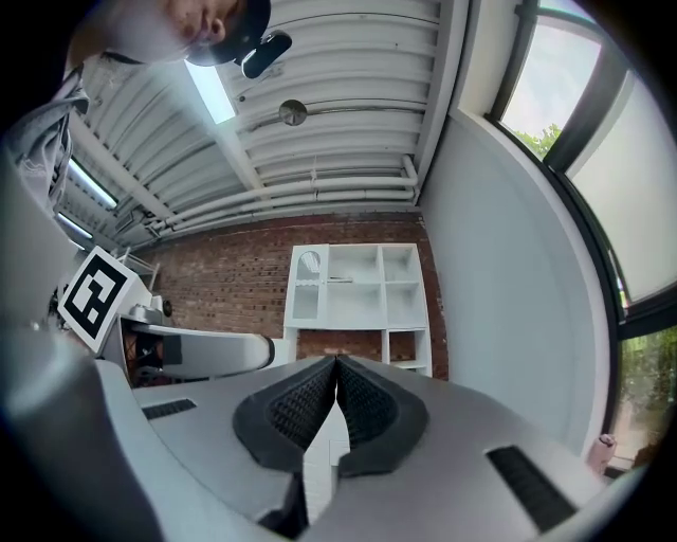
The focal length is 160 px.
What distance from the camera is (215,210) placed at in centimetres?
164.4

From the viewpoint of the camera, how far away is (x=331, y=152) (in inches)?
55.33

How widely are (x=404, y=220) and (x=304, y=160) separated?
1282 millimetres

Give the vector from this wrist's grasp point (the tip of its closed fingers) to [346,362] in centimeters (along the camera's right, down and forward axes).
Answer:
(1.2, 0.4, -1.2)

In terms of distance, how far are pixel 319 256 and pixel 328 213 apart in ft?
2.627

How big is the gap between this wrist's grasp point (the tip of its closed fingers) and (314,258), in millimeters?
1132

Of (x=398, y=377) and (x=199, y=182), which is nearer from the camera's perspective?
(x=398, y=377)

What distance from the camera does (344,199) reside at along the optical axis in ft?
5.032

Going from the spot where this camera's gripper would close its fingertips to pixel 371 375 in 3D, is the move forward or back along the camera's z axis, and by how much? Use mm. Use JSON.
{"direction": "back", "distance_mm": 30}

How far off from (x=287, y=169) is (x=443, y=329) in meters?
2.270

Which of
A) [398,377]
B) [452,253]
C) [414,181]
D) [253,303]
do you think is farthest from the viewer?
[253,303]

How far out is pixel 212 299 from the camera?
151.8 cm

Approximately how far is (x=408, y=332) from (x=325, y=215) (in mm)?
1481

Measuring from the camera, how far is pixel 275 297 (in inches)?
57.33

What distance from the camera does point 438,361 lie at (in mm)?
1122

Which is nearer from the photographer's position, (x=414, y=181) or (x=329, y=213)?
(x=414, y=181)

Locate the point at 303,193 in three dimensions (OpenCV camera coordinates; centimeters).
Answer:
(-36.1, -82.9, 152.1)

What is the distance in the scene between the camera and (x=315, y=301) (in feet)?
3.582

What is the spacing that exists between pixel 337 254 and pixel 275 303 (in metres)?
0.738

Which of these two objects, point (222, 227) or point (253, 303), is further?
point (222, 227)

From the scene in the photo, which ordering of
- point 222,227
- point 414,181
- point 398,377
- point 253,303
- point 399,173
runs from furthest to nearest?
point 222,227 > point 399,173 > point 253,303 > point 414,181 > point 398,377

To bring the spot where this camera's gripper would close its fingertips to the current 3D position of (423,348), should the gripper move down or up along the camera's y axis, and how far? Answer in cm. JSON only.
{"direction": "down", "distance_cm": 45.8}

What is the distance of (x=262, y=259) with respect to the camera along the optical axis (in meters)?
1.628

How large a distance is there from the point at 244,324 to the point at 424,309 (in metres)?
1.560

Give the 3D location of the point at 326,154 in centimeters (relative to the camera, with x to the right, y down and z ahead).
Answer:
(-12.2, -122.9, 141.3)

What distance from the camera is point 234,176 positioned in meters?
1.550

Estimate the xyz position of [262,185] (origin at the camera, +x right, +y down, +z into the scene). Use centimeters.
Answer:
(-92.9, -108.8, 172.3)
